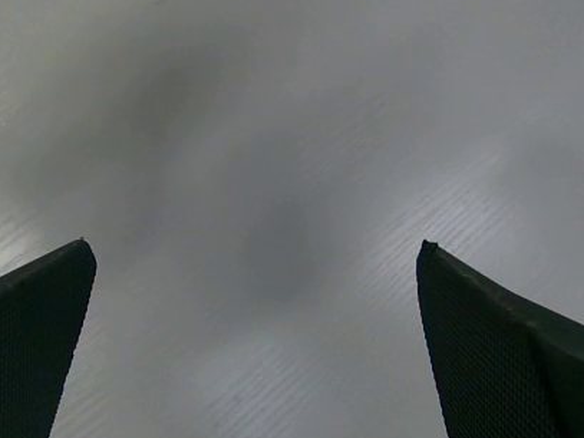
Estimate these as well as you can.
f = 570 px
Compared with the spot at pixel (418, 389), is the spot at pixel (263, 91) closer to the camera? Yes
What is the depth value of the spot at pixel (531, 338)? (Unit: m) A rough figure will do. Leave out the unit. 0.09
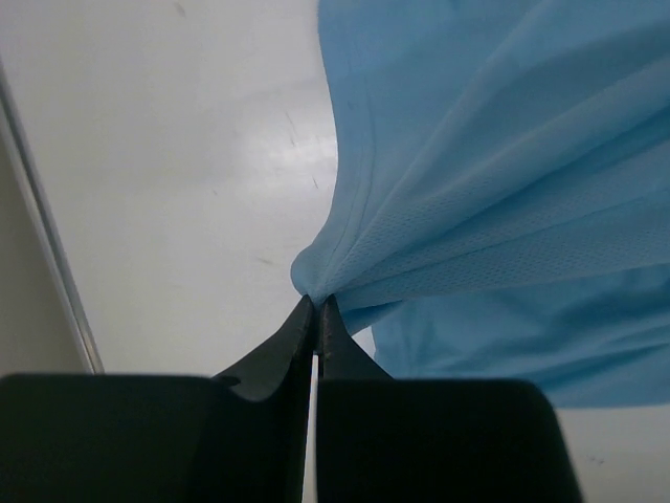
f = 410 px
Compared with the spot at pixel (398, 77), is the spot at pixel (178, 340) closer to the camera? No
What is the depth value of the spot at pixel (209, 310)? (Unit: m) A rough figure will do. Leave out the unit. 0.32
